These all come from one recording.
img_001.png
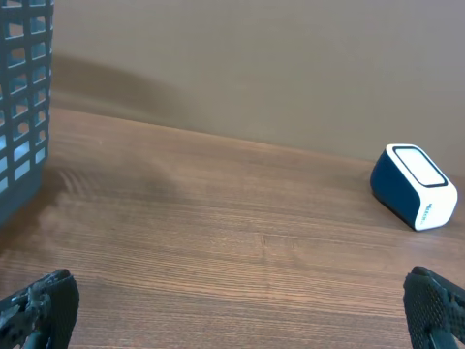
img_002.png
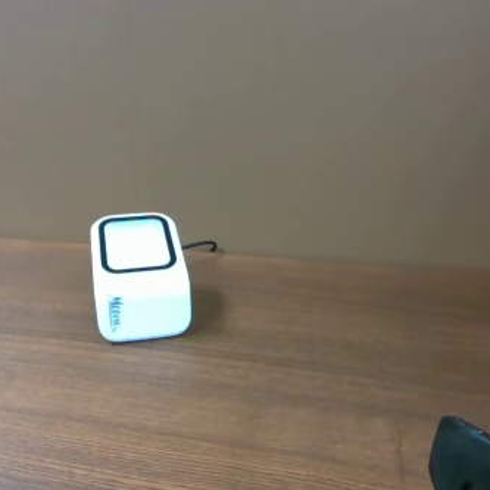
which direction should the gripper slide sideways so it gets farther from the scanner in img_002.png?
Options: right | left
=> right
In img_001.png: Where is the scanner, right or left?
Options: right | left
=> right
